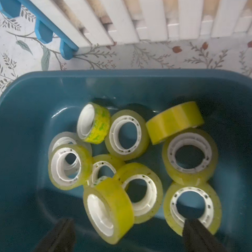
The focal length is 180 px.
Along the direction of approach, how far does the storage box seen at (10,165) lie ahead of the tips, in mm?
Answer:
87 mm.
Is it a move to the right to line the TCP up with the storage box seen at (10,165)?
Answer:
Nope.
